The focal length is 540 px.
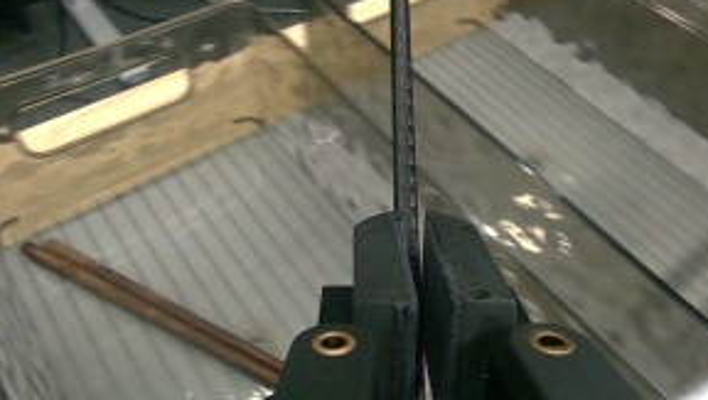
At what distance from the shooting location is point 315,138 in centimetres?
26.8

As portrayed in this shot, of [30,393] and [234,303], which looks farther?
[234,303]

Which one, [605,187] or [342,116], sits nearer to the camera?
[342,116]

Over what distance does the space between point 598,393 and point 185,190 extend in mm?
252

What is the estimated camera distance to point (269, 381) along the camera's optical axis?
0.220 m

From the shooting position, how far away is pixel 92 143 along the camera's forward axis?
26.6 cm

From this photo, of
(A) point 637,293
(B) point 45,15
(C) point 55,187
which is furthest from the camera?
(B) point 45,15

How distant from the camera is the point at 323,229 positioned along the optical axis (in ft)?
0.891

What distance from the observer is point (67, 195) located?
0.269m

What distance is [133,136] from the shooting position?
10.81 inches

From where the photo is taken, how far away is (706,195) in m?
0.306

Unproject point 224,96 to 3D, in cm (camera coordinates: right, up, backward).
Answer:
(-6.9, 5.5, -29.1)

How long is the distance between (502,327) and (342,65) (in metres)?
0.224

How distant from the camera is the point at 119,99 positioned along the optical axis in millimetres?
261

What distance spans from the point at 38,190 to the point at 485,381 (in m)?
0.253

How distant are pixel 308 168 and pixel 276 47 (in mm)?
66

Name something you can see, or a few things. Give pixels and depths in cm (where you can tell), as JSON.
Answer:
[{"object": "brown chopstick", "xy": [146, 303], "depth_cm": 23.8}, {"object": "black chopstick", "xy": [401, 77]}]

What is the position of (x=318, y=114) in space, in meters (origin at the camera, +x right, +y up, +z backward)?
(-0.017, 0.040, -0.254)
